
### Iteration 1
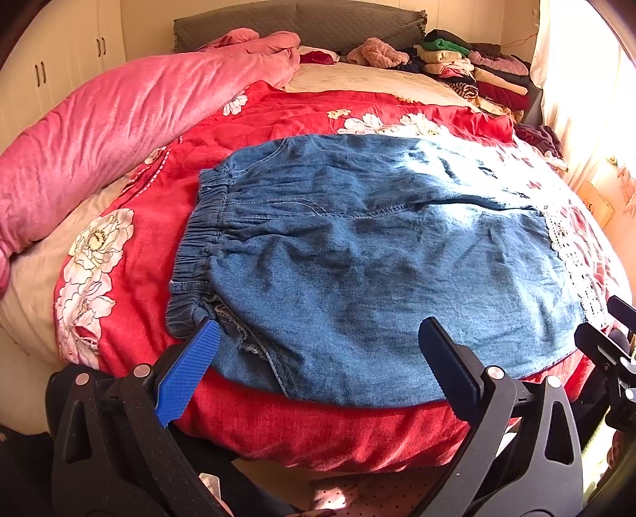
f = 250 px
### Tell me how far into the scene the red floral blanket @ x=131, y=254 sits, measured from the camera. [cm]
about 20.4 cm

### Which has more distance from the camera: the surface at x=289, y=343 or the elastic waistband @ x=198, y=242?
the elastic waistband @ x=198, y=242


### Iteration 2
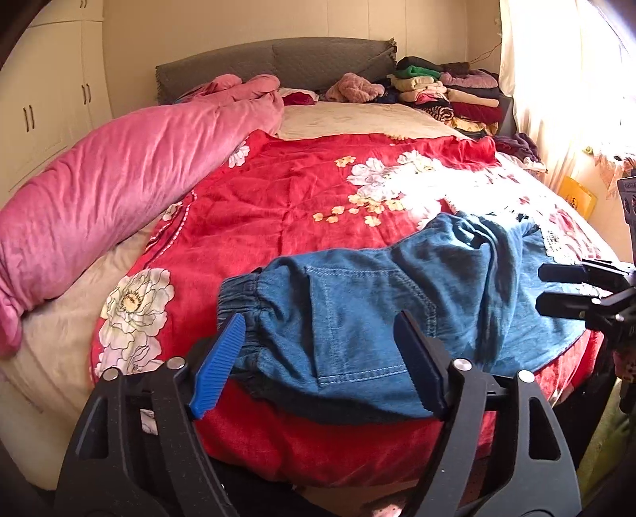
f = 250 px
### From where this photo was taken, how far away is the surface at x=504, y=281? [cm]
about 21.6 cm

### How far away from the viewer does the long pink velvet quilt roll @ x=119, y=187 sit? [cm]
about 29.6 cm


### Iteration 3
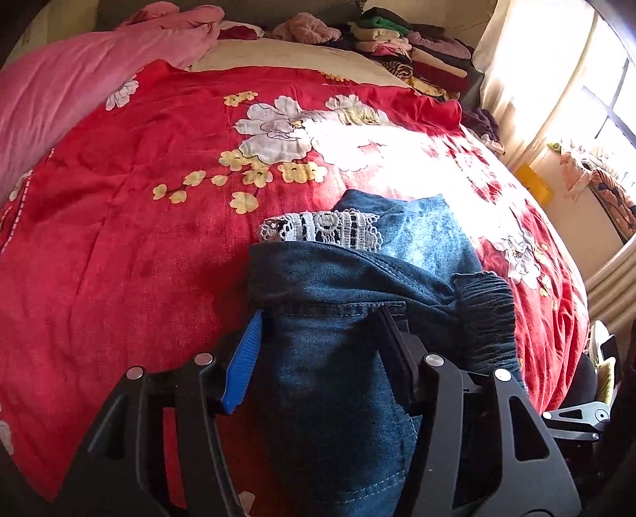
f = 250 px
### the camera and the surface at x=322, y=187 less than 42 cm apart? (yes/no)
yes

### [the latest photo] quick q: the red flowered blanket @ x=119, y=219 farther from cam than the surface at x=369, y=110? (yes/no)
no

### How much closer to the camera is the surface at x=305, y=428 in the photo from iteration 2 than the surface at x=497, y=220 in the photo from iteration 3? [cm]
10.8 cm

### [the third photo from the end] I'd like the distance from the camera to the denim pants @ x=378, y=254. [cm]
about 20.0 cm

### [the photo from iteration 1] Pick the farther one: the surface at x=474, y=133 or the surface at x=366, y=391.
the surface at x=474, y=133

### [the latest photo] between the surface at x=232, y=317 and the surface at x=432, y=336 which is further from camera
the surface at x=232, y=317

